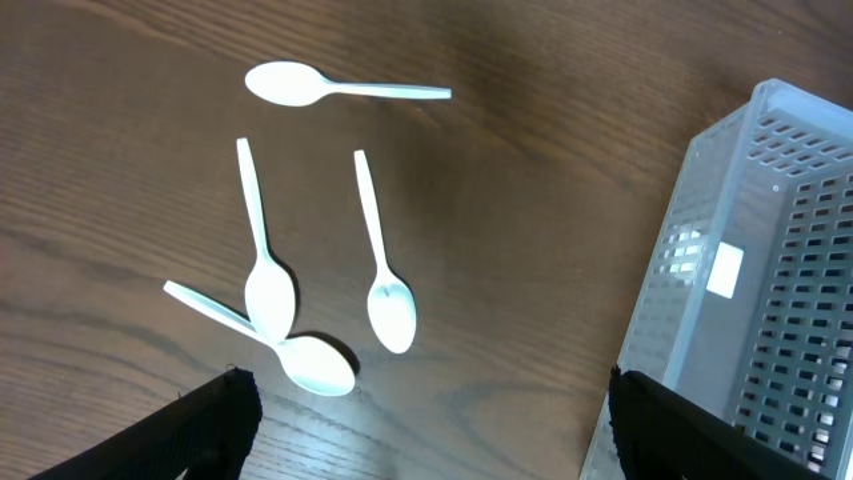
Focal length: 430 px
- Moving forward 90 mm, would the gripper's fingertips stop short of the slim white plastic spoon seen at (315, 366)?
- Yes
- Hey, if someone wanted to slide the white spoon handle seen at (244, 154) so it lines up with the gripper, would they push it right or left in the photo?
- Right
- Will moving the gripper forward by 400 mm undershoot the white spoon handle seen at (244, 154) at the fingertips?
- No
- in the photo, which way should the gripper shift sideways to get out of the way of the slim white plastic spoon seen at (315, 366)?
- Right
